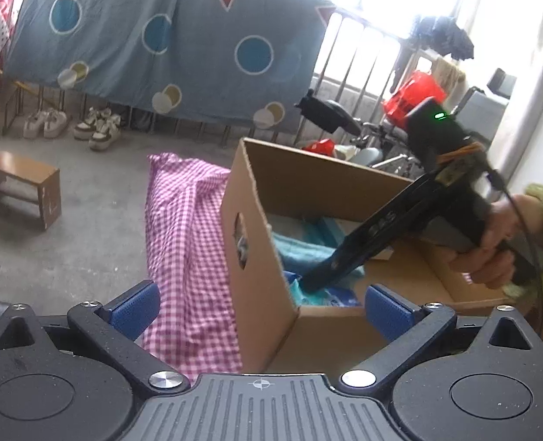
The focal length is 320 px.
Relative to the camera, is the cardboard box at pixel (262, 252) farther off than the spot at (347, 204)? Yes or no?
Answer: no
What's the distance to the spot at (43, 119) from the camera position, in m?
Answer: 1.316m
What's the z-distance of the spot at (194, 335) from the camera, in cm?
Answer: 27.7cm
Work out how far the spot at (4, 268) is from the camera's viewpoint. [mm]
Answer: 700mm
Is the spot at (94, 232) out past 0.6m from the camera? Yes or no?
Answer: yes
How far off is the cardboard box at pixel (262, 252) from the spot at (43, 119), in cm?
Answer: 165.1cm
